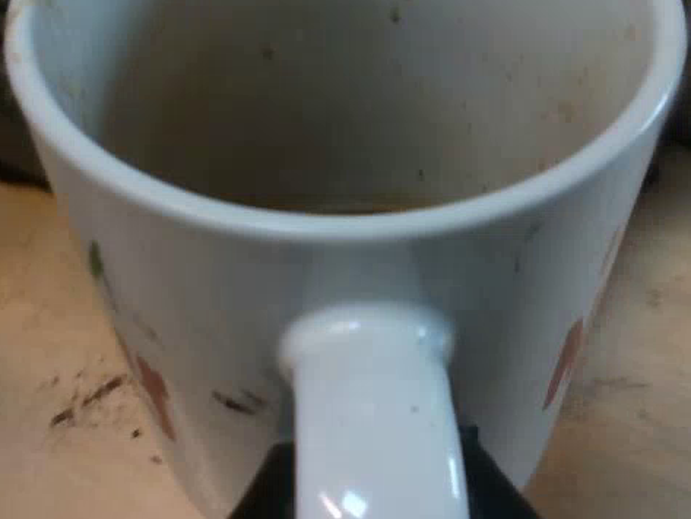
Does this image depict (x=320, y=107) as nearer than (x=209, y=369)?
No

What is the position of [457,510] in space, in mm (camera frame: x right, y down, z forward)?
(11, 24, 84)

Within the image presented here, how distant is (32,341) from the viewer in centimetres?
34.9

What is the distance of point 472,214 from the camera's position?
3.62 inches

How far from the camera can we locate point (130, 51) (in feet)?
0.461

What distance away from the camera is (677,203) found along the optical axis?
380 mm

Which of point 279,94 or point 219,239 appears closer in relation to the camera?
point 219,239

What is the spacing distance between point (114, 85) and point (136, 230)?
1.96 inches

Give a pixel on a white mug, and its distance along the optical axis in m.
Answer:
(349,272), 0.093 m

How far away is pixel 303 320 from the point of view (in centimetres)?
9.9

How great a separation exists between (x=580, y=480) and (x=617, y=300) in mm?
80

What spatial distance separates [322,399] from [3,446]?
10.38 inches

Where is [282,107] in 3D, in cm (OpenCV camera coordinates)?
(-1.2, -2.9, 17.2)

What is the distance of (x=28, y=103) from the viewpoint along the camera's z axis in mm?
105

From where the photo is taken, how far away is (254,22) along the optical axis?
15.7 cm

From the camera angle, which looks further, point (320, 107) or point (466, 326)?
point (320, 107)

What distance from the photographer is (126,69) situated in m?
0.141

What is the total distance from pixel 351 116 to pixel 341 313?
8.5 centimetres
